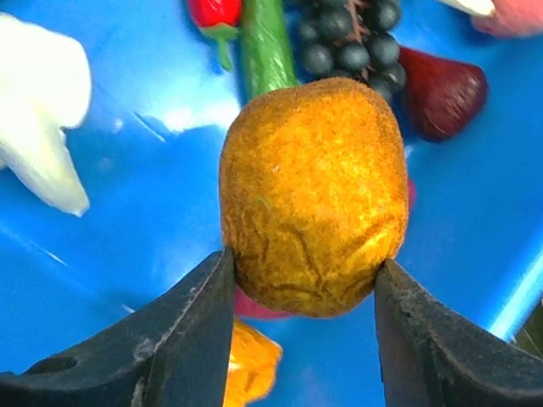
object width the smooth yellow toy fruit near (311, 158)	4.9 centimeters.
viewer distance to the smooth yellow toy fruit near (311, 158)	12.8 centimeters.
